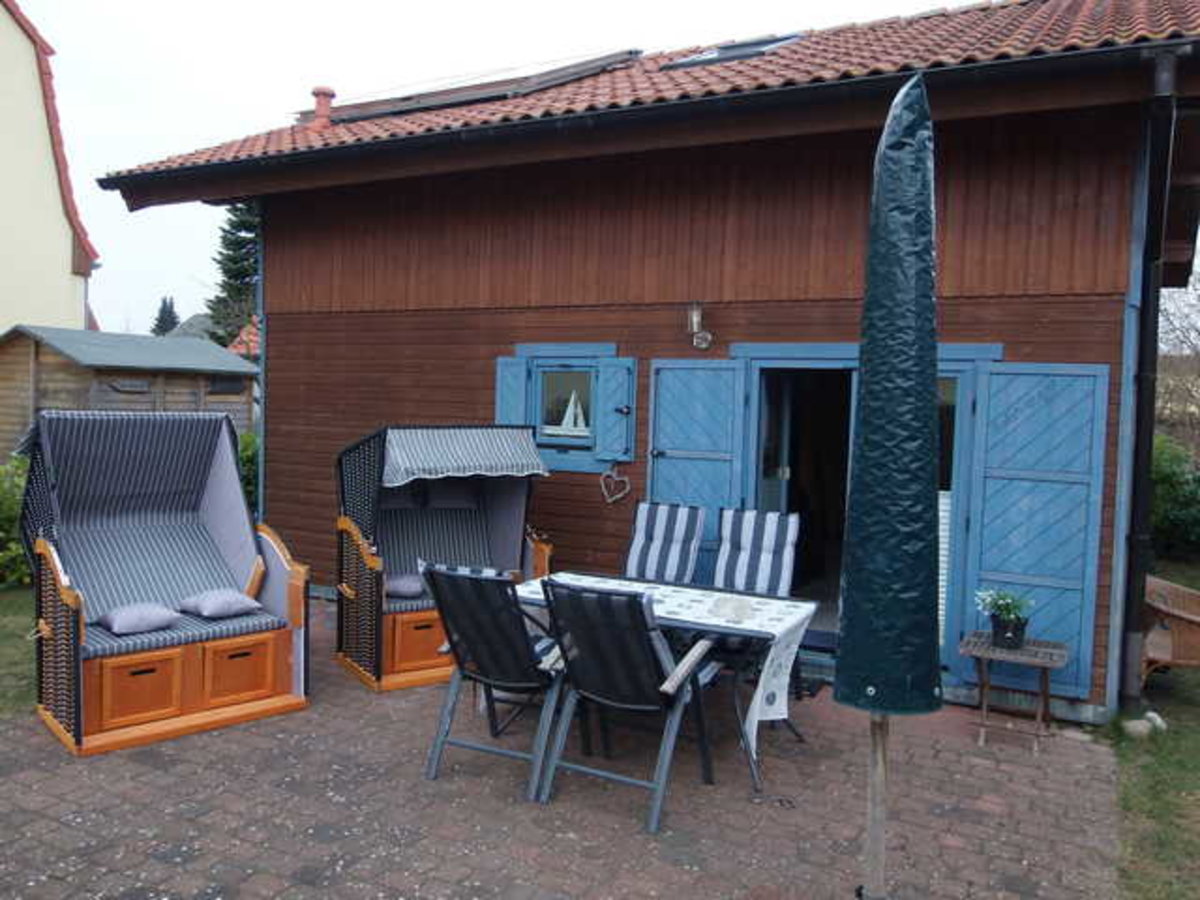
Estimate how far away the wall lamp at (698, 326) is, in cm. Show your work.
Edge pixels: (689, 305), (707, 350)
Physical size ≈ 32.9 cm
Size in the image = √((707 − 689)² + (350 − 305)²) = 48 px
Focal length ≈ 900 px
Distance = focal length × physical size ÷ size in the image = 900 × 32.9 ÷ 48 = 616.9 cm
